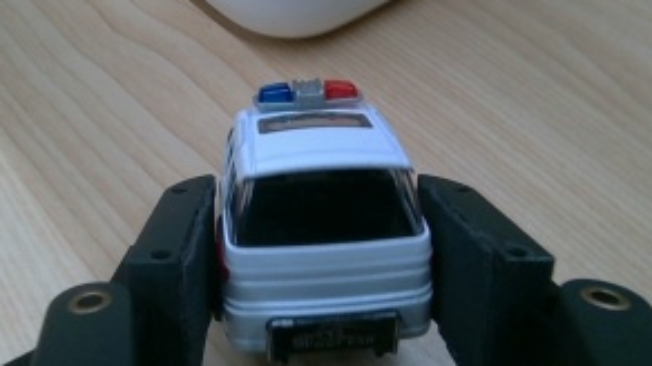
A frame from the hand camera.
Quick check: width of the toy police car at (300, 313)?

0.033 m

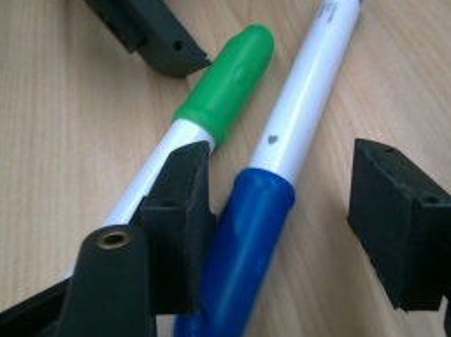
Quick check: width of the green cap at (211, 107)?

0.015 m

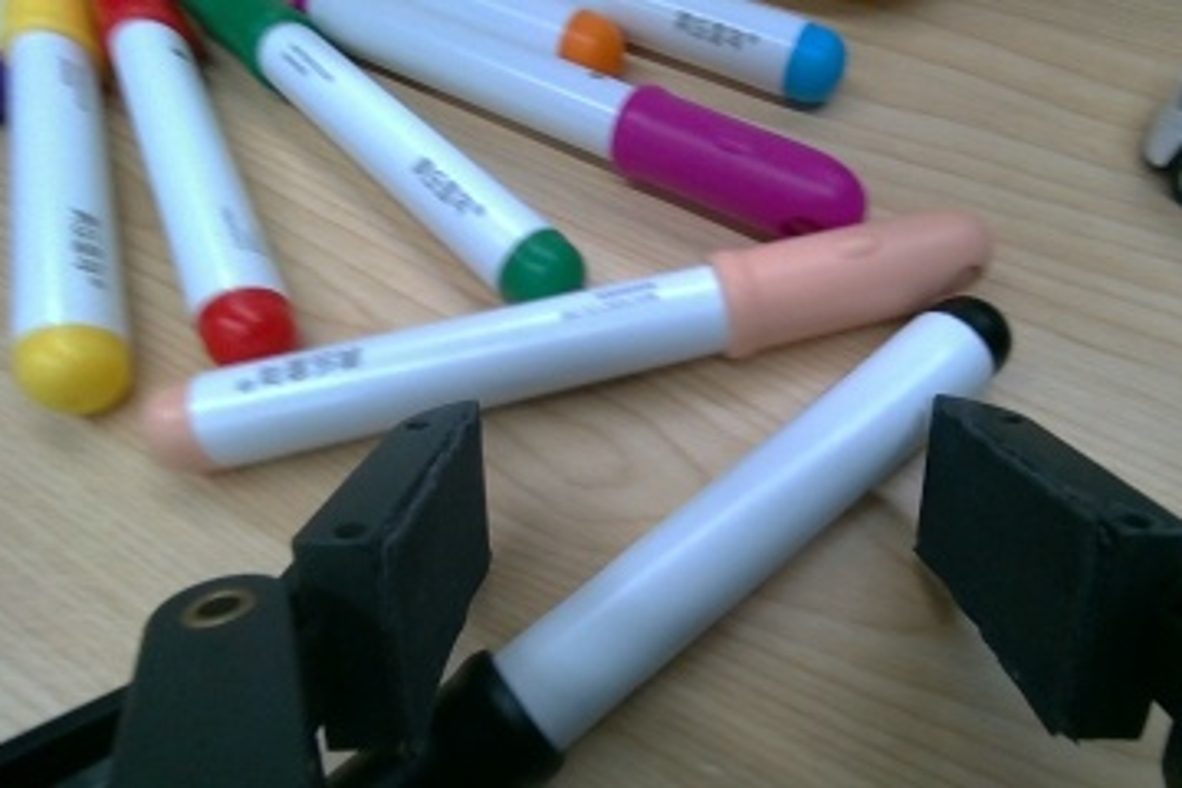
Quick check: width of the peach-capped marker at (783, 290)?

0.013 m

